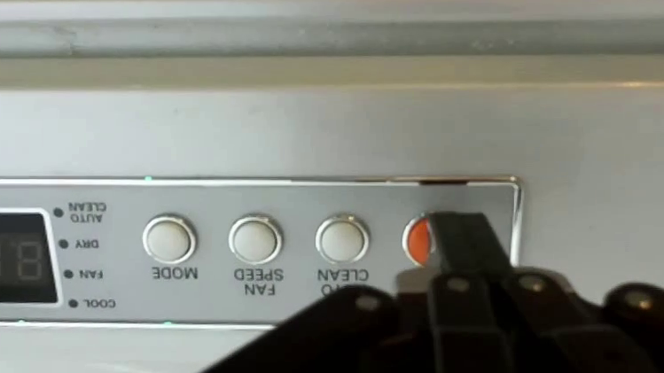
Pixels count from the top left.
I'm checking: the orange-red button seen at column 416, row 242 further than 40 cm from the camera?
nope
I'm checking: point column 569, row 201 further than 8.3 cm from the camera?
yep
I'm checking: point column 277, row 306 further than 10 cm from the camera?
yep
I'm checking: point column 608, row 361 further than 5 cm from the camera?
yep
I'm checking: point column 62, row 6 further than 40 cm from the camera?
nope
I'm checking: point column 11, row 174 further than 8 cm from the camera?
yep
